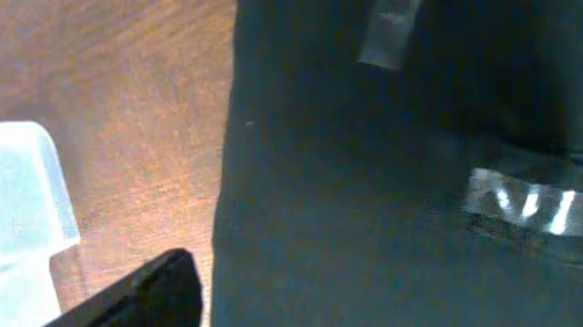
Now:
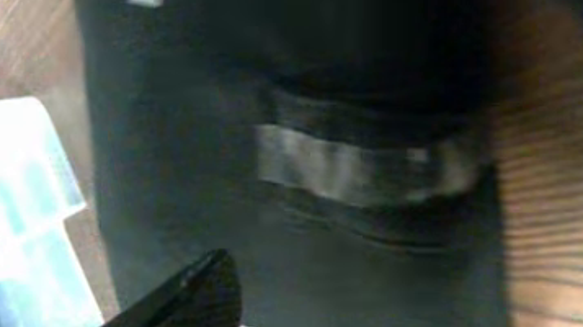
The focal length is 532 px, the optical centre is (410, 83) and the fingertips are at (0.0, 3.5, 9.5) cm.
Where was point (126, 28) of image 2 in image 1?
[343, 81]
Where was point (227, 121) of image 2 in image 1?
[445, 165]
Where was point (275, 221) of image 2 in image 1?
[465, 244]
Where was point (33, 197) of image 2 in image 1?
[23, 223]
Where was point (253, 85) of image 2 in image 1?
[477, 138]
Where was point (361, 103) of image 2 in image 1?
[570, 157]
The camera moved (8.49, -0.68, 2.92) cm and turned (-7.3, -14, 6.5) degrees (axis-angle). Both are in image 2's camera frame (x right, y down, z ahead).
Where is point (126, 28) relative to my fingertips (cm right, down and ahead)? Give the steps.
Match in image 1: (343, 81)
Lens distortion: small
With the camera's turn undone = (343, 81) rotated by (7.3, 14, -6.5) degrees = (470, 13)
Shift in x = 470 − 126 = 344 px
Pixels from centre = 470 − 410 = 60 px
Depth = (focal length × move right − pixels from centre × move ahead) ÷ shift = (532 × 8.49 − 60 × 2.92) ÷ 344 = (4516.68 − 175.2) ÷ 344 = 4341.48 ÷ 344 = 12.6 cm
Right of the camera = (x − centre x) × depth ÷ focal length = (126 − 410) × 12.6 ÷ 532 = -6.7 cm
Down from the camera = (y − centre y) × depth ÷ focal length = (28 − 83) × 12.6 ÷ 532 = -1.3 cm
Offset = (right, down, depth) − fingertips = (-6.7, -1.3, 12.6) − (0.0, 3.5, 9.5) = (-6.7, -4.8, 3.1) cm
Is that point where the fingertips would close? no
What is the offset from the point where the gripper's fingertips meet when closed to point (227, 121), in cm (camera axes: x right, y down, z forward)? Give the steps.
Match in image 1: (445, 165)
Lens distortion: small
With the camera's turn undone = (445, 165) rotated by (7.3, 14, -6.5) degrees = (585, 86)
Shift in x = 585 − 227 = 358 px
Pixels from centre = 585 − 410 = 175 px
Depth = (focal length × move right − pixels from centre × move ahead) ÷ shift = (532 × 8.49 − 175 × 2.92) ÷ 358 = (4516.68 − 511) ÷ 358 = 4005.68 ÷ 358 = 11.2 cm
Right of the camera = (x − centre x) × depth ÷ focal length = (227 − 410) × 11.2 ÷ 532 = -3.9 cm
Down from the camera = (y − centre y) × depth ÷ focal length = (121 − 83) × 11.2 ÷ 532 = 0.8 cm
Offset = (right, down, depth) − fingertips = (-3.9, 0.8, 11.2) − (0.0, 3.5, 9.5) = (-3.9, -2.7, 1.7) cm
Is that point where the fingertips would close? no
